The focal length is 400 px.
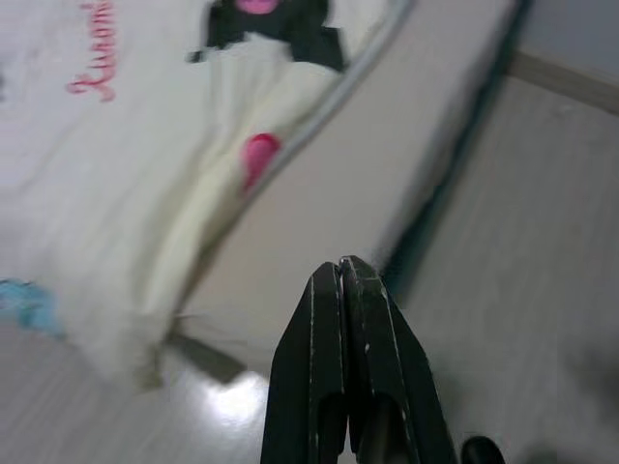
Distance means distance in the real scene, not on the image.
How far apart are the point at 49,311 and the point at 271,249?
22.1cm

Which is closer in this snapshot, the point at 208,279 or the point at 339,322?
the point at 339,322

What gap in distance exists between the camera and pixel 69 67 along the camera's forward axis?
0.416m

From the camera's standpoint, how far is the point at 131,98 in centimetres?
40.3

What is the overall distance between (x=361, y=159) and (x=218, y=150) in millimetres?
152

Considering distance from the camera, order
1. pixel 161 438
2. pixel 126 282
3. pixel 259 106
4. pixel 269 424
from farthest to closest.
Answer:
pixel 161 438, pixel 259 106, pixel 126 282, pixel 269 424

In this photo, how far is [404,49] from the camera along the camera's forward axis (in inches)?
19.25

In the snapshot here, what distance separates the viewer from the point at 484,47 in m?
0.505

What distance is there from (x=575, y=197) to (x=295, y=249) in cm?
79.6

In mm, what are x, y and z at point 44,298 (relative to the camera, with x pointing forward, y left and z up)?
(372, 254, -59)

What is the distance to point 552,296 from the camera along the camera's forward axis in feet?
2.756

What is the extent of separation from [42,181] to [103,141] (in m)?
0.066

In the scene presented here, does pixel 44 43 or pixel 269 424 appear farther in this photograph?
pixel 44 43

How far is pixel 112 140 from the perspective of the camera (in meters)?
0.383

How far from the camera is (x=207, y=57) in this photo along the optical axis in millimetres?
420

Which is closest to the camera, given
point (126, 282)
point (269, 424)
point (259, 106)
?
point (269, 424)

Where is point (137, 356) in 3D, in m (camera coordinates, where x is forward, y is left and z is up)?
(0.368, 0.164, -0.113)

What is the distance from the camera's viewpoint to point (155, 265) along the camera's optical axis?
348 millimetres

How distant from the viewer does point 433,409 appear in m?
0.066

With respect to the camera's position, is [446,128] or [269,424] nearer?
[269,424]

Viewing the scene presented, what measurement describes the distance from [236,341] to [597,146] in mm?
992

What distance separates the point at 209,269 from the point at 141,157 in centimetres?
12.5

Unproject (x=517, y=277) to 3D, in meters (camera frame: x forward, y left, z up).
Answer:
(0.848, -0.439, -0.092)
